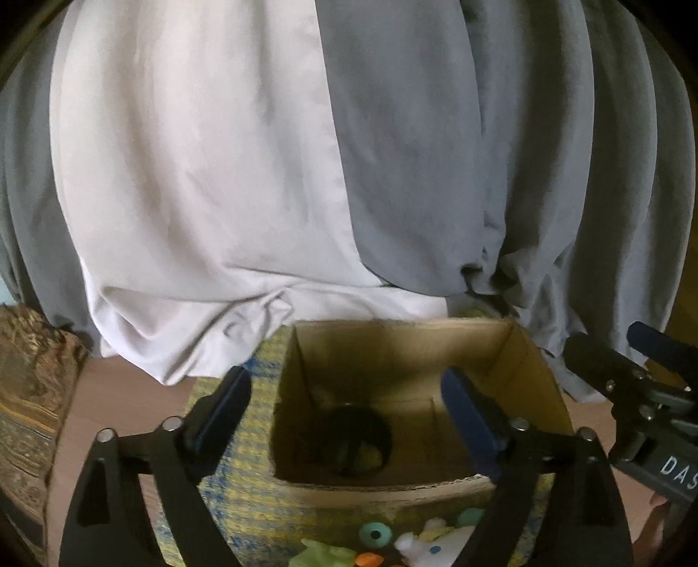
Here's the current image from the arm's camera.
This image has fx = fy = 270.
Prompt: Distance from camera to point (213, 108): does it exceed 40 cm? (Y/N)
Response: N

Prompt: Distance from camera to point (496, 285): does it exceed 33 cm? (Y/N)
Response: Y

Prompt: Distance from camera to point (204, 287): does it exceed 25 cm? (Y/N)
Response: Y

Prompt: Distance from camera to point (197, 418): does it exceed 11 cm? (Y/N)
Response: N

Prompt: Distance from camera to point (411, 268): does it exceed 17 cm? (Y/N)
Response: Y

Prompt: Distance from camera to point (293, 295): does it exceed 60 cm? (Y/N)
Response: N

